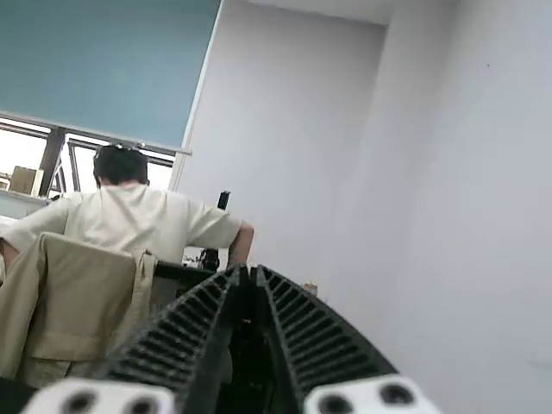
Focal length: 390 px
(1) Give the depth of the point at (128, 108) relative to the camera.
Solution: Maybe 234.6 cm.
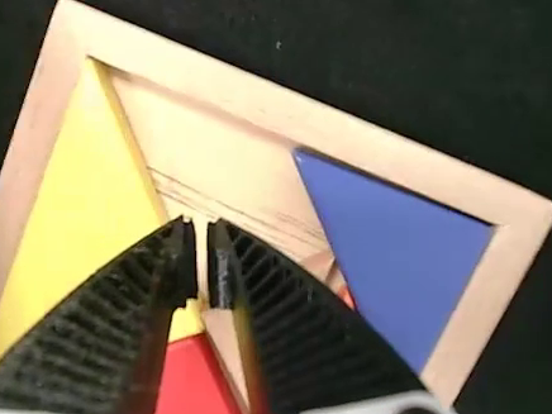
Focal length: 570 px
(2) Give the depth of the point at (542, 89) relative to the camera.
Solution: Maybe 13.7 cm.
